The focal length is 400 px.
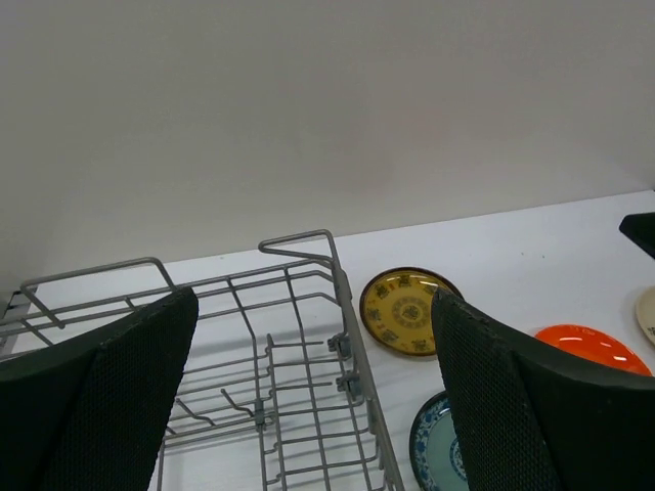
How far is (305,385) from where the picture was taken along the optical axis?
19.68 inches

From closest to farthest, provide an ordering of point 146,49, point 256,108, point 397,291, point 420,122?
1. point 146,49
2. point 256,108
3. point 420,122
4. point 397,291

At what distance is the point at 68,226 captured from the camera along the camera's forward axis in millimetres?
568

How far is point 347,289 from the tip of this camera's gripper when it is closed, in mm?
197

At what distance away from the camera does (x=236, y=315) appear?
58.2cm

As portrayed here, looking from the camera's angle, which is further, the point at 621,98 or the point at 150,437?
the point at 621,98

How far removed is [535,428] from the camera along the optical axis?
72mm

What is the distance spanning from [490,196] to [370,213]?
210mm

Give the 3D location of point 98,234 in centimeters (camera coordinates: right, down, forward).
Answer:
(-33.7, -2.1, 58.8)

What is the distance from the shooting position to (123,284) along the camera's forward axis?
626mm

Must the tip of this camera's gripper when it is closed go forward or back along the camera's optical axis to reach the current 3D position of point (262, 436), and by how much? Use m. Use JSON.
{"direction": "forward", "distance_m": 0.305}

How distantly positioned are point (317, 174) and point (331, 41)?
7.18 inches

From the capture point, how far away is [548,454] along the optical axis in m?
0.069

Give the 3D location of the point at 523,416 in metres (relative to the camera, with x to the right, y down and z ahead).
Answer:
(0.038, 0.032, 0.076)

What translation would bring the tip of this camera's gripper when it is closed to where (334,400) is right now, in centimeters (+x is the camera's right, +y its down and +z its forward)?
(1.4, 16.8, 33.9)

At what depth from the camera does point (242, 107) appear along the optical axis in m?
0.491

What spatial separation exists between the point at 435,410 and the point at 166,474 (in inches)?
12.26

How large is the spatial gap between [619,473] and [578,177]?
759 mm

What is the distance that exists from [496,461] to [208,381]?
0.480 meters

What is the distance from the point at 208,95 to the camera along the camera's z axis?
472 millimetres

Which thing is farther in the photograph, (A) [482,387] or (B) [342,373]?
(B) [342,373]

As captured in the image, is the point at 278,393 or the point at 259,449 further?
the point at 278,393

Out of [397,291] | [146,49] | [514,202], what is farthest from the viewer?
[514,202]

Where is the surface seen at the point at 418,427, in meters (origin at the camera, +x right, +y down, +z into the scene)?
(0.103, 0.203, 0.457)

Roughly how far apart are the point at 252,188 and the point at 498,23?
1.235 feet

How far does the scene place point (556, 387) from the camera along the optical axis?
0.066 m

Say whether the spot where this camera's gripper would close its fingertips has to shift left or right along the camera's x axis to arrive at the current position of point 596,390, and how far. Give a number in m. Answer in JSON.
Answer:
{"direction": "right", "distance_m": 0.046}
